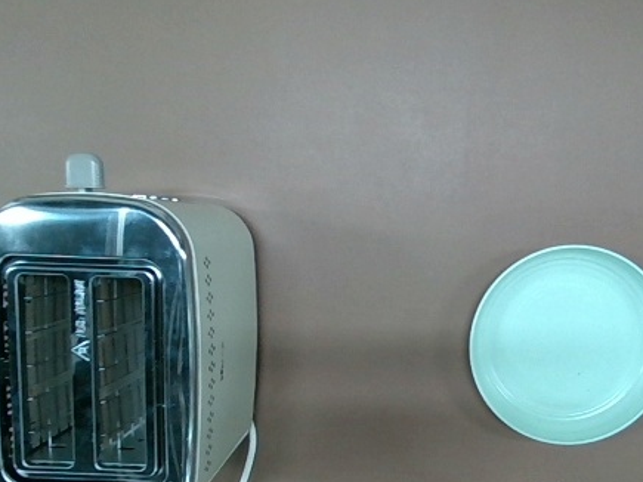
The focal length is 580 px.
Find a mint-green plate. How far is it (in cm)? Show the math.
Position in the image: (572, 328)
Edges: (571, 246), (571, 444)
Size in pixels = 444 - 246 = 198 px
True size ≈ 19.9 cm
Distance from the camera = focal length · true size / size in pixels = 580 · 19.9 / 198 = 58.3 cm
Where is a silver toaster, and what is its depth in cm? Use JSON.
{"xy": [116, 299], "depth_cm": 41.5}
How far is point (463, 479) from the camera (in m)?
0.597
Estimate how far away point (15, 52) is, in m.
0.552
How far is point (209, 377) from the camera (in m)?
0.429
